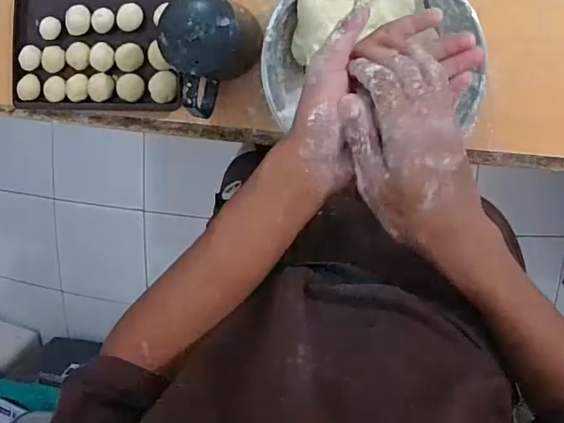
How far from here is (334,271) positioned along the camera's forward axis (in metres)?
0.40

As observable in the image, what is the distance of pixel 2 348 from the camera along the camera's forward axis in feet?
4.50

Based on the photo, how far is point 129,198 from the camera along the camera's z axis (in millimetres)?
1419

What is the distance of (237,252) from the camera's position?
365 millimetres

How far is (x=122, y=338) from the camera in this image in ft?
1.18

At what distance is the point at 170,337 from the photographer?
0.35 m

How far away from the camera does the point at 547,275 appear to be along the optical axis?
4.361ft
